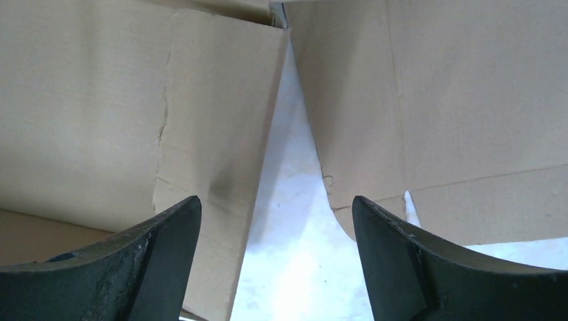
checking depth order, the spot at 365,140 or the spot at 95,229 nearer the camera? The spot at 365,140.
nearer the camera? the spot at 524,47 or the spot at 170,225 The spot at 170,225.
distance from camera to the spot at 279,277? Approx. 25.9 centimeters.
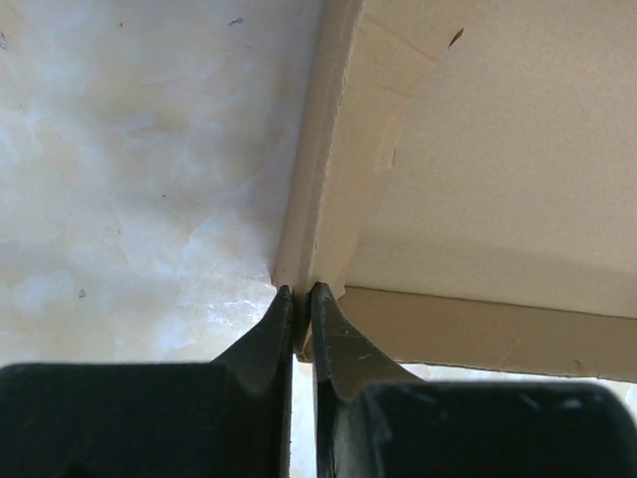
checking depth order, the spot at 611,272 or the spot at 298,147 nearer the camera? The spot at 298,147.
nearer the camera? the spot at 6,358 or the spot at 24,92 The spot at 24,92.
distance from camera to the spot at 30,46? Approx. 15.1 centimeters.
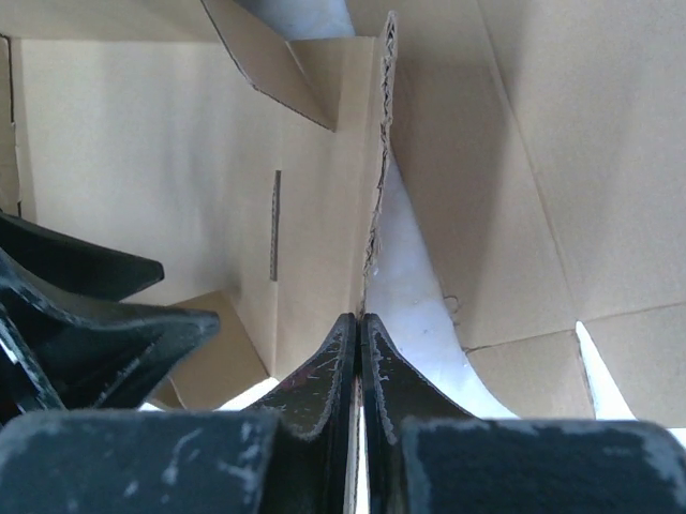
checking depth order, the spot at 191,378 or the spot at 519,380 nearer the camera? The spot at 519,380.
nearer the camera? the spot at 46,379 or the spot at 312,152 The spot at 46,379.
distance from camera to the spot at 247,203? Approx. 26.7 centimeters.
